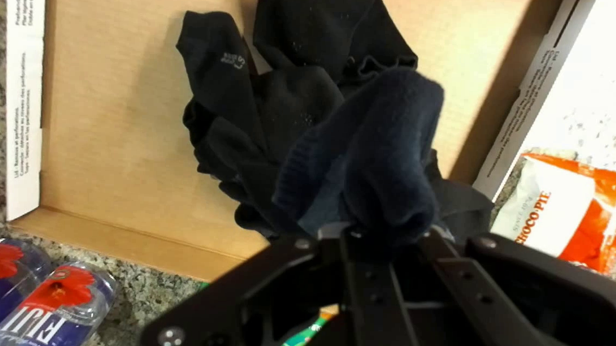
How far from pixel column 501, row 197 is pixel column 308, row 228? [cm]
28 centimeters
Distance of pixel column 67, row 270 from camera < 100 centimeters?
yep
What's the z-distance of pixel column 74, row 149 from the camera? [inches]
14 inches
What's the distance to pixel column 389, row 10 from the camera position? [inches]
12 inches
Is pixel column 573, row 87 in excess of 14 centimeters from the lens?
yep
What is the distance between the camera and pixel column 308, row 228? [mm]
159 millimeters
